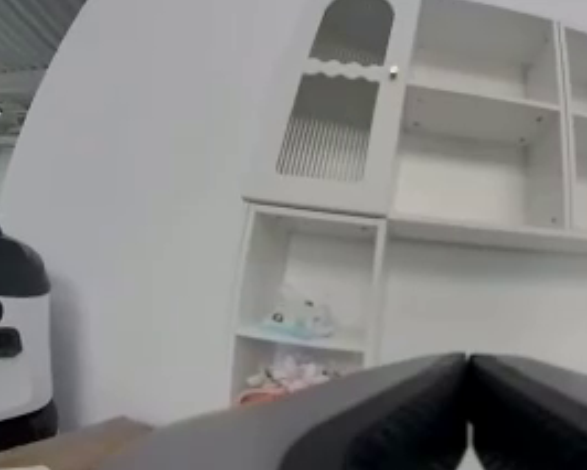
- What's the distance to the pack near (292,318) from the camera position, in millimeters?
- 690 millimeters or so.
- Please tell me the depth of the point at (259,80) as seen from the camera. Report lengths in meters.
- About 1.058 meters from the camera.
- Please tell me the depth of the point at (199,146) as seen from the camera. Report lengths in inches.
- 42.3 inches from the camera.
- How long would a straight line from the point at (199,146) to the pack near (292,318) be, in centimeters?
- Approximately 63.9 centimeters.
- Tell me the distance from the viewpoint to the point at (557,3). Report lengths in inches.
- Approximately 32.4 inches.
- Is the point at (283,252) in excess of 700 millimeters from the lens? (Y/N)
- Y
